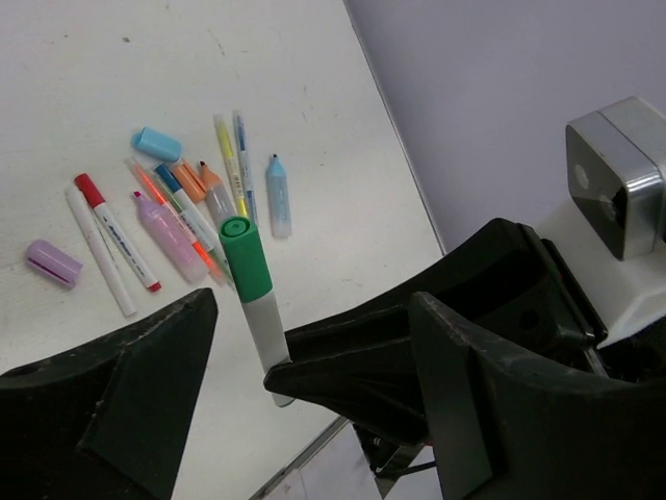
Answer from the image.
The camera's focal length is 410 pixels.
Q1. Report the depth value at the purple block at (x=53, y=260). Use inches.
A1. 12.8

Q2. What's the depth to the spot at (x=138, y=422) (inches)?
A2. 3.6

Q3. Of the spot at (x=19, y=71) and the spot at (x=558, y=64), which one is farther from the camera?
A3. spot at (x=558, y=64)

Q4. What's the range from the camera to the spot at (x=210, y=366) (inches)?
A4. 16.2

